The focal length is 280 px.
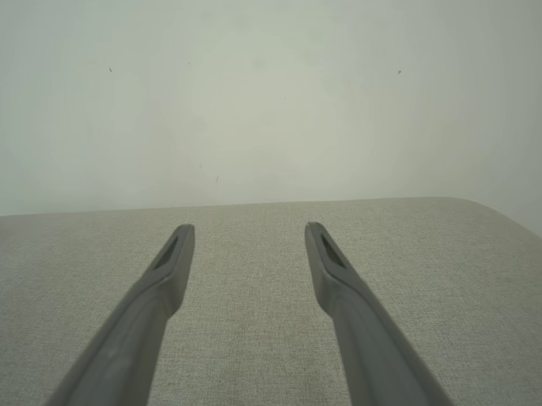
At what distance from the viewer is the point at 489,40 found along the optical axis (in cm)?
53.4

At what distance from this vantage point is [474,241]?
34.6 centimetres

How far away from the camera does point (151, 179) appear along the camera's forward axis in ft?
2.102

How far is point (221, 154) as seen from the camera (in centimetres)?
61.9

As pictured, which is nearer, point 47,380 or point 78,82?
point 47,380

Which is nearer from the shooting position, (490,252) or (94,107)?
(490,252)

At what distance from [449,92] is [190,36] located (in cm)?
51.4

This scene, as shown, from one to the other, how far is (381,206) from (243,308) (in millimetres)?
306

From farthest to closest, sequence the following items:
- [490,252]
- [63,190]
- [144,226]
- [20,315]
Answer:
1. [63,190]
2. [144,226]
3. [490,252]
4. [20,315]

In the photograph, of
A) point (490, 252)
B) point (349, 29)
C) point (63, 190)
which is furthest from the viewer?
point (63, 190)

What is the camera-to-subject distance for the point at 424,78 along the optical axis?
0.560 m

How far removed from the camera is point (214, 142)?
2.003 feet

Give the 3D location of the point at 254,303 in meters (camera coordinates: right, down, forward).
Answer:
(-0.016, 0.096, 0.258)

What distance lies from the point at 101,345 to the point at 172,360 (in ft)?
0.586

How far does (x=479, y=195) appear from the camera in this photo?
25.05 inches

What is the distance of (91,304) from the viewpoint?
26.0cm

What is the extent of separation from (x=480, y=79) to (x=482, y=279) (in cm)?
46.4

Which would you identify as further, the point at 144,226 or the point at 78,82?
the point at 78,82

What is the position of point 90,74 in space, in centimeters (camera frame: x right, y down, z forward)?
(-37.2, -26.5, 56.5)

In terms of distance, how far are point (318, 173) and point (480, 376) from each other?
1.584 feet

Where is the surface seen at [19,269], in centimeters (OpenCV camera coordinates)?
(-31.5, 8.2, 31.9)

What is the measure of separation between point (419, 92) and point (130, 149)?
0.620 meters

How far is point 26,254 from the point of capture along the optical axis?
35.1cm
